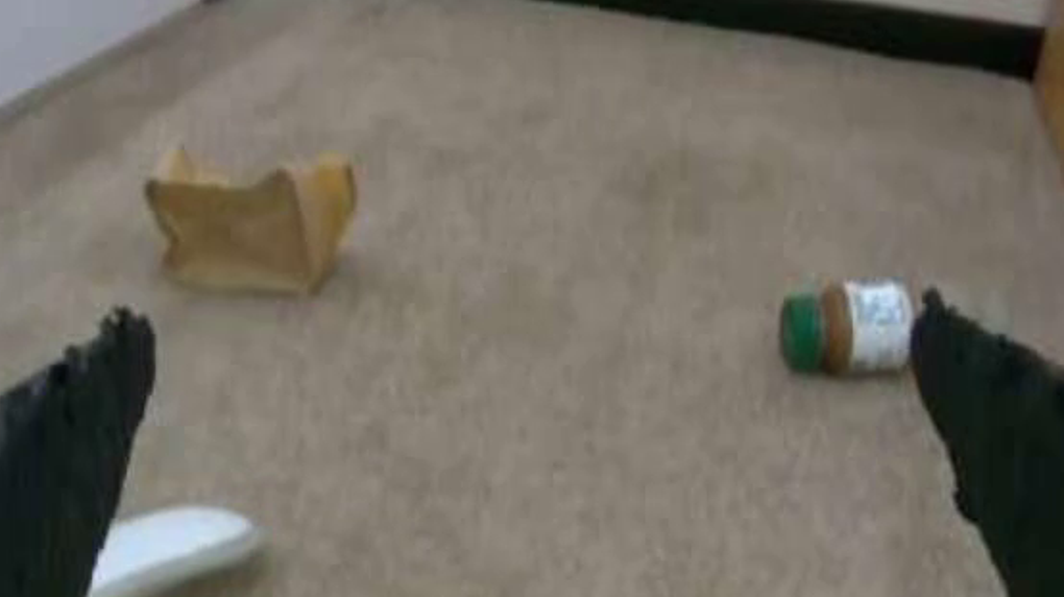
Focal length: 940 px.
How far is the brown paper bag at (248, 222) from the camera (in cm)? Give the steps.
Real size ≈ 16.4 cm
Edges: (153, 220), (351, 226)
Size in pixels = sqrt((351 - 153)^2 + (226 - 220)^2) = 198 px
Depth = focal length * real size / size in pixels = 940 * 16.4 / 198 = 77.9 cm
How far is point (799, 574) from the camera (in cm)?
57.0
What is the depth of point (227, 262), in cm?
78.8
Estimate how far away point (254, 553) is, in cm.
57.6
